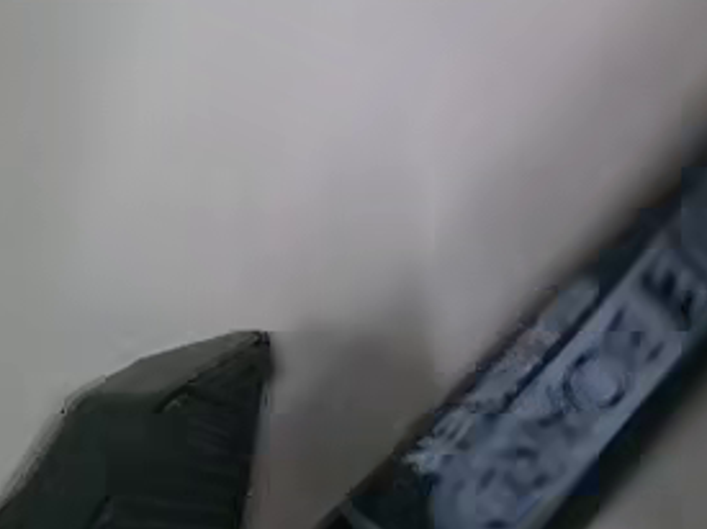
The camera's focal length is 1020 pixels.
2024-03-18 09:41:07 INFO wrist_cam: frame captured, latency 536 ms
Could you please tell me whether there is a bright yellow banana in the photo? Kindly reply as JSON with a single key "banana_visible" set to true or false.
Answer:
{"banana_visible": false}
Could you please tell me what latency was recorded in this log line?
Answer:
536 ms
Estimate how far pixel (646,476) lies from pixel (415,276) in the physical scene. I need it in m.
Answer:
0.032 m
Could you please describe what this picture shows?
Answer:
It is a blurry close-up of a plain, pale surface, with a dark, angular shape at the lower left and a dark-edged, blue-grey patterned object running diagonally along the lower right.
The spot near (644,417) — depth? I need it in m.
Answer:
0.090 m
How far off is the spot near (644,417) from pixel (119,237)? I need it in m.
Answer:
0.059 m
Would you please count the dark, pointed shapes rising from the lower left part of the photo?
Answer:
There is one dark, pointed shape there.
